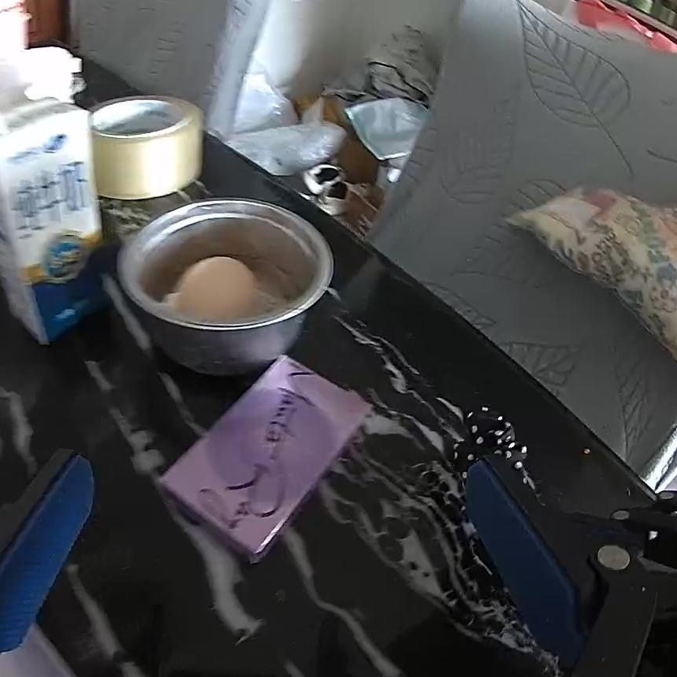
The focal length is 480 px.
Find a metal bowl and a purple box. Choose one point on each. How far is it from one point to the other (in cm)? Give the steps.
Metal bowl: pixel (231, 347), depth ≈ 21.4 cm
Purple box: pixel (268, 466), depth ≈ 19.5 cm
Difference across the image ≈ 5.1 cm
Depth difference = 21.4 - 19.5 = 1.9 cm
Distance = √(difference across the image² + depth difference²) = √(5.1² + 1.9²) = 5.4 cm
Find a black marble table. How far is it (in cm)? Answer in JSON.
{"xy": [197, 611], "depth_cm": 16.3}
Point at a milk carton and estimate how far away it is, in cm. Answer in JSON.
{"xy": [48, 225], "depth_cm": 20.8}
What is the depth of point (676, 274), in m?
0.25
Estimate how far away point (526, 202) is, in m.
0.39
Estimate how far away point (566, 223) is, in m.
0.31
